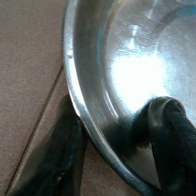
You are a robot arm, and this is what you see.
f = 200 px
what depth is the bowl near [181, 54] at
About 11.9 centimeters from the camera.
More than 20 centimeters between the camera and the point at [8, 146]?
no
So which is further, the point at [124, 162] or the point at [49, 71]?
It's the point at [49, 71].
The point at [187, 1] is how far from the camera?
Its depth is about 12.8 centimeters.
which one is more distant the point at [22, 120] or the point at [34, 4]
The point at [34, 4] is more distant.
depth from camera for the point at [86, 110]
7.4 centimeters or so.
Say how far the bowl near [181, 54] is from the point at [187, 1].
My estimate is 4.1 centimeters.
